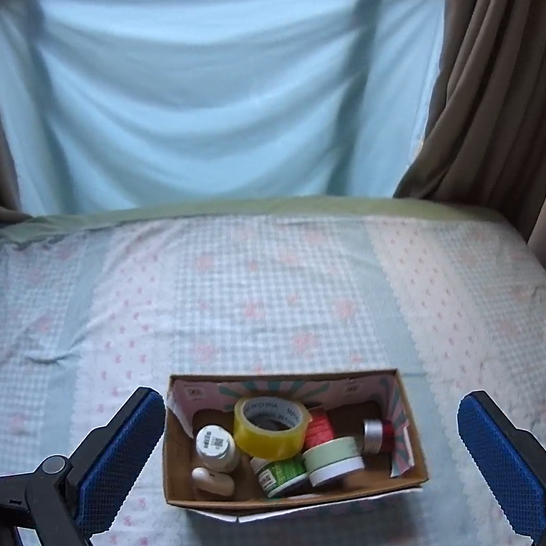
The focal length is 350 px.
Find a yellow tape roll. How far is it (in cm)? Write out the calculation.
Position in the image: (267, 420)
Edge pixels: (234, 420), (305, 434)
Size in the image = √((305 − 234)² + (434 − 420)²) = 72 px
Actual size ≈ 8.7 cm
Depth = focal length × actual size / size in the image = 350 × 8.7 / 72 = 42.3 cm
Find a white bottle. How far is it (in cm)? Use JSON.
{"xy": [217, 450], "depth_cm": 35.9}
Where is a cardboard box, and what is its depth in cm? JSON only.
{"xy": [198, 402], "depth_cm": 47.0}
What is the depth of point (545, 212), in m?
0.955
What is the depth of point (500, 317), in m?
0.681
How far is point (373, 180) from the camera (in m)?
1.122
